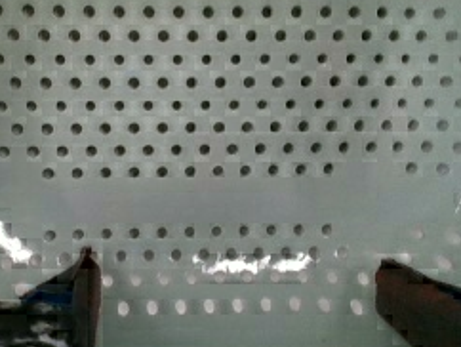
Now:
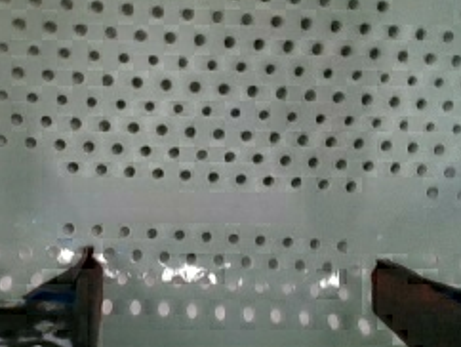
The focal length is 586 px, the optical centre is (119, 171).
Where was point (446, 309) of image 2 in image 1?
on the gripper
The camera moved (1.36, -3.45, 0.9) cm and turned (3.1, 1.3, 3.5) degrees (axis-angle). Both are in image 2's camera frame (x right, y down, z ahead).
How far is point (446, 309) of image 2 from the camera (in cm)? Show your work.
Same point in image 1: it moves with the camera, so can't triangulate
Depth by eye ≈ 13.6 cm
